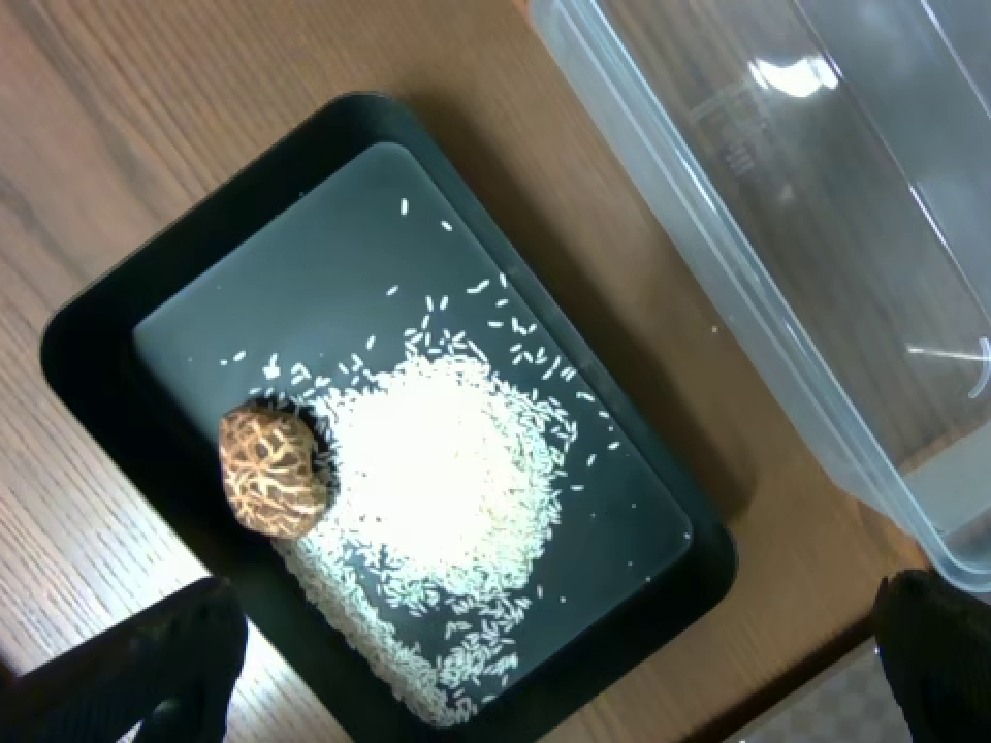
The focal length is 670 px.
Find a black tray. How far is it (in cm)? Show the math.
Location: (147, 337)
Opposite edges: (198, 206), (580, 704)
Size in pixels = √((580 - 198)² + (704 - 206)²) = 628 px
Actual size ≈ 28.5 cm
Distance from the camera = focal length · actual size / size in pixels = 670 · 28.5 / 628 = 30.4 cm
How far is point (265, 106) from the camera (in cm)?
30.9
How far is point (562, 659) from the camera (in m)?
0.333
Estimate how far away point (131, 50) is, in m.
0.304
